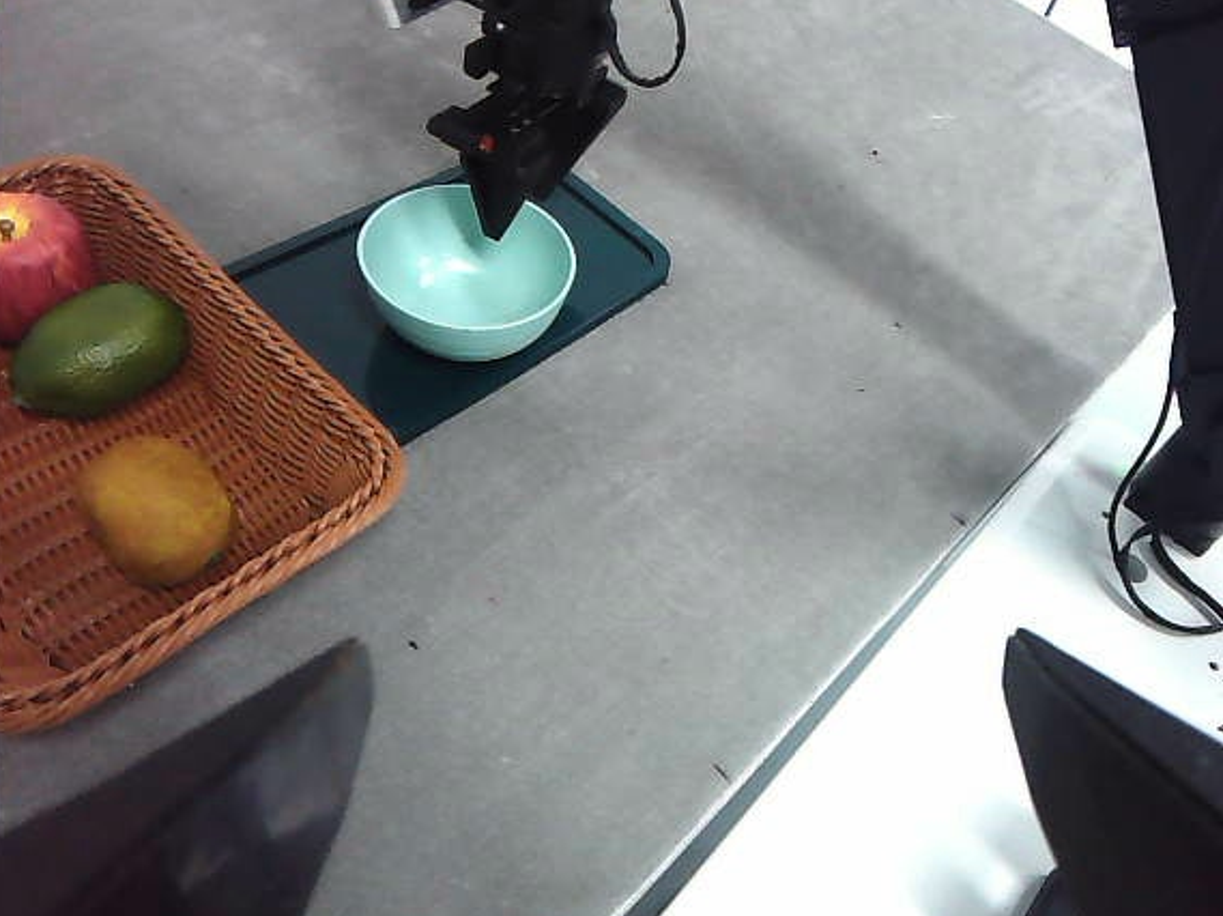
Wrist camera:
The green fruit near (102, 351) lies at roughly forty-seven centimetres from the camera.
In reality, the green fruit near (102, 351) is six centimetres wide.
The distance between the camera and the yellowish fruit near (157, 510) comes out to forty-three centimetres.
